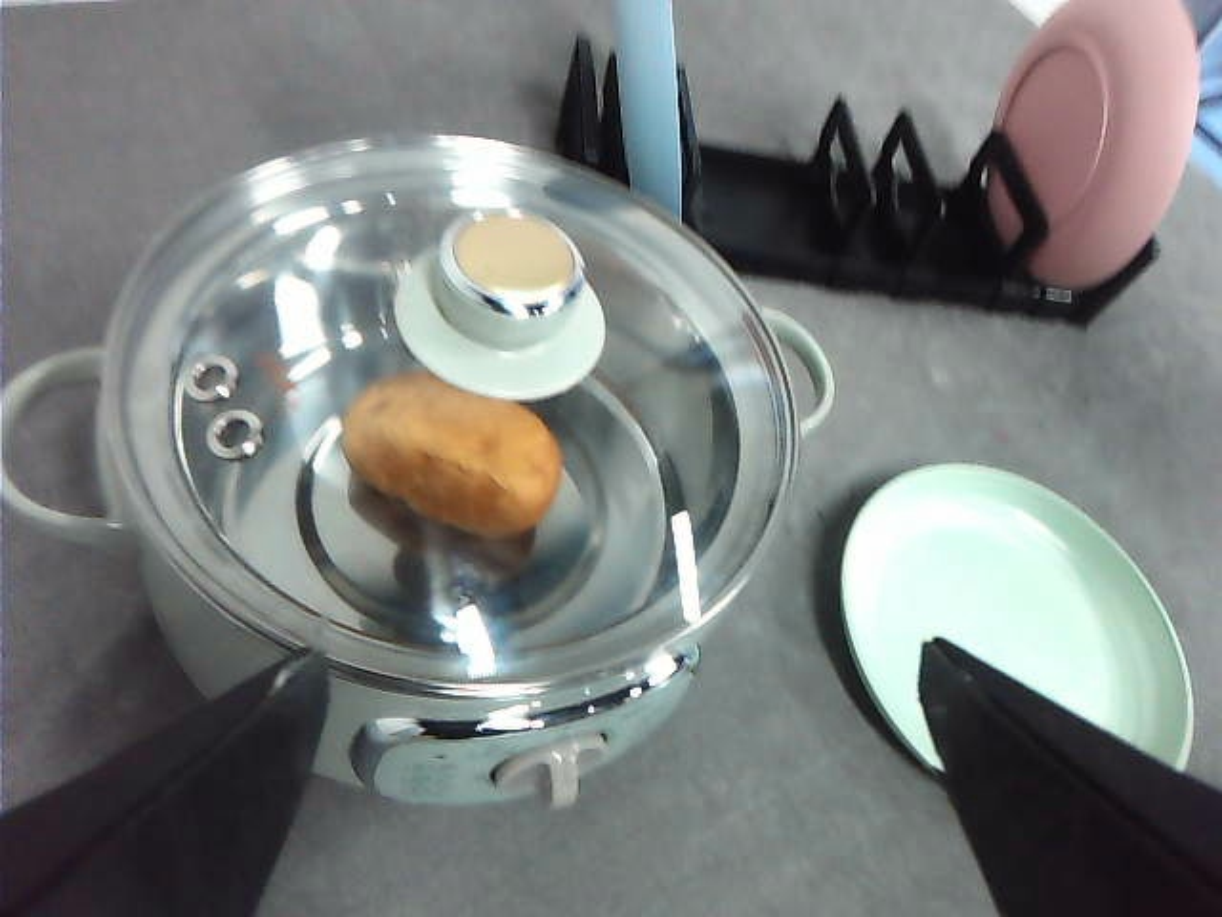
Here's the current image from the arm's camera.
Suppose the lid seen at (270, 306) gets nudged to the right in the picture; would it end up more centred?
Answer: yes
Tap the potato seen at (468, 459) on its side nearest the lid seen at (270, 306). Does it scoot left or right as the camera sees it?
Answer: right
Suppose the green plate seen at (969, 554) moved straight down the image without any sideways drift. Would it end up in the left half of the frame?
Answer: no
